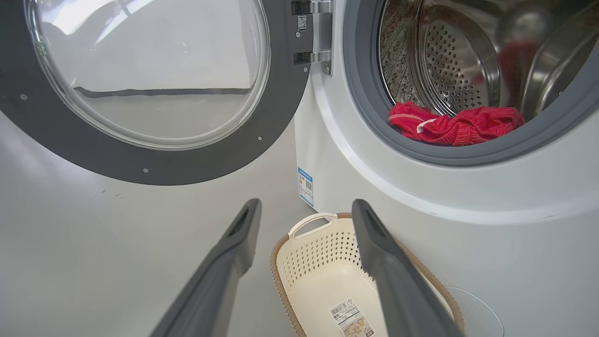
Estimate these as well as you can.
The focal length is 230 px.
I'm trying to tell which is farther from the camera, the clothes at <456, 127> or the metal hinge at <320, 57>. the metal hinge
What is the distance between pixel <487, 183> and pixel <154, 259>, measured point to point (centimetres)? 67.2cm
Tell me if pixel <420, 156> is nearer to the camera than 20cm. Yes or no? no
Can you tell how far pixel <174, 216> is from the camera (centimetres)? 66.1cm
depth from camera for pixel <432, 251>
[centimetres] 36.6cm
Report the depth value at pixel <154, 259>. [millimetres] 544mm
